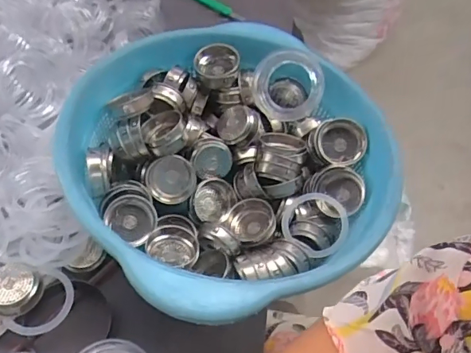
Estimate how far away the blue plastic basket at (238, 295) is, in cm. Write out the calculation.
Edges: (54, 166), (401, 166)
Physical size ≈ 31.5 cm
Apparent size = 401 - 54 = 347 px
Focal length ≈ 470 px
Depth = focal length * physical size / apparent size = 470 * 31.5 / 347 = 42.7 cm
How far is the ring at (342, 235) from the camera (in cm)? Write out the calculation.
Edges: (280, 224), (348, 224)
Physical size ≈ 6.1 cm
Apparent size = 348 - 280 = 68 px
Depth = focal length * physical size / apparent size = 470 * 6.1 / 68 = 42.2 cm
